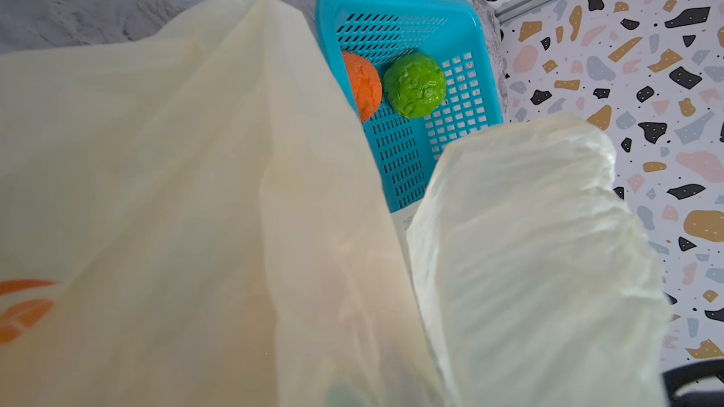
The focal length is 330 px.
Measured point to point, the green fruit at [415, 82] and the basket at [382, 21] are 3.9 in apart.
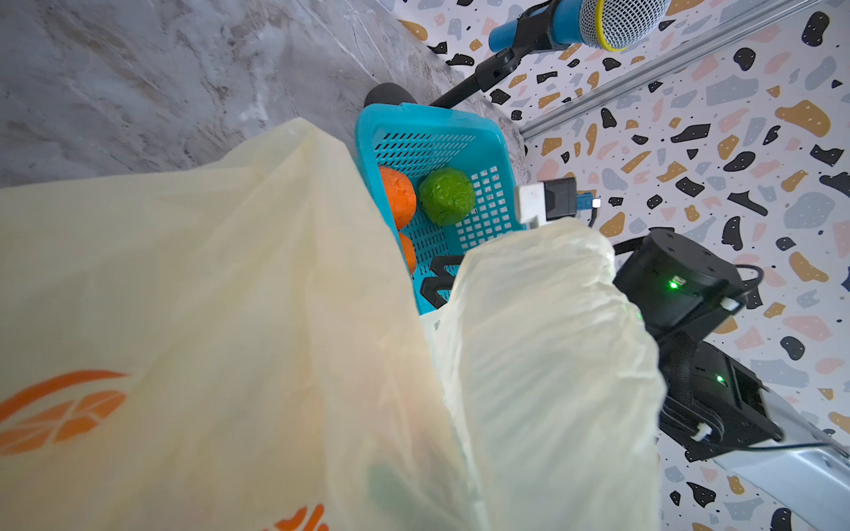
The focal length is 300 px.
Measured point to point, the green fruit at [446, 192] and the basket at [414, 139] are 3.9 in apart.
